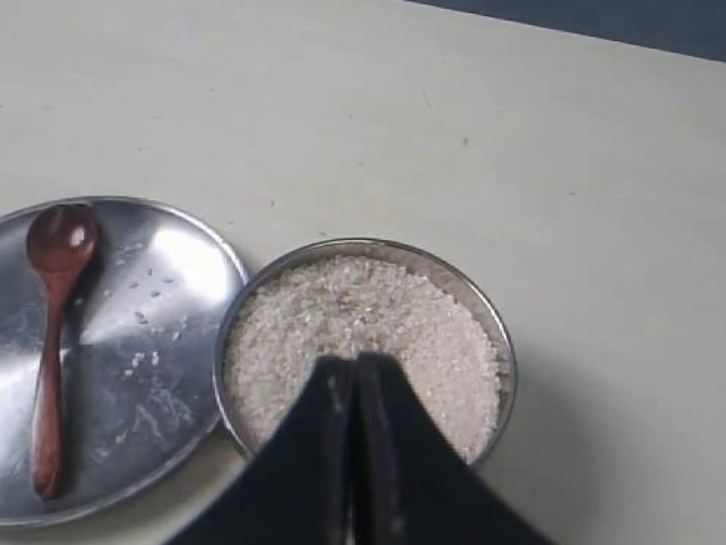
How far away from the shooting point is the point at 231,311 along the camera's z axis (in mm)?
346

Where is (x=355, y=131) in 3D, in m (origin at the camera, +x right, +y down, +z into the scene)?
(-0.005, -0.105, 0.535)

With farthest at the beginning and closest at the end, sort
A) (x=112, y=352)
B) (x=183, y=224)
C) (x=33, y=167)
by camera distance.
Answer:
1. (x=33, y=167)
2. (x=183, y=224)
3. (x=112, y=352)

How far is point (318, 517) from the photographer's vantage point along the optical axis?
0.07 metres

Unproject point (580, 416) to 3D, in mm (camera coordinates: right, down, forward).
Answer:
(117, 76, 398)

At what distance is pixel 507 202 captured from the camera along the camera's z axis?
497 millimetres

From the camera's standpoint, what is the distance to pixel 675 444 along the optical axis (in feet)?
1.28

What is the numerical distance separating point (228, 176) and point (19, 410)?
198 mm

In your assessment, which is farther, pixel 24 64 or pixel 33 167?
pixel 24 64

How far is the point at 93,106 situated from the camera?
535 millimetres

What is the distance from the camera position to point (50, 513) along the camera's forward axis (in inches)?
13.27

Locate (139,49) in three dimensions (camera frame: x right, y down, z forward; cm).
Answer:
(-18.3, -18.3, 58.4)

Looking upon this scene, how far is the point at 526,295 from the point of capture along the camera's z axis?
0.45m

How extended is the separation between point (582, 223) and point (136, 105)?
0.34 m

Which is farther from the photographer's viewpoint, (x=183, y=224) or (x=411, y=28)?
(x=411, y=28)

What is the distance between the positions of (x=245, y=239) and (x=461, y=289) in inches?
6.22

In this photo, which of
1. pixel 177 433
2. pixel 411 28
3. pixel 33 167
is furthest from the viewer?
pixel 411 28

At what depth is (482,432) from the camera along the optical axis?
0.32 meters

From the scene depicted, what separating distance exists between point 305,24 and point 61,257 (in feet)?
1.02

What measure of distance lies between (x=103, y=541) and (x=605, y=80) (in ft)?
1.62

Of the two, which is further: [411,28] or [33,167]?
[411,28]

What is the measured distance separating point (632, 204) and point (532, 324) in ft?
0.45

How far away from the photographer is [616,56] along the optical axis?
24.34 inches
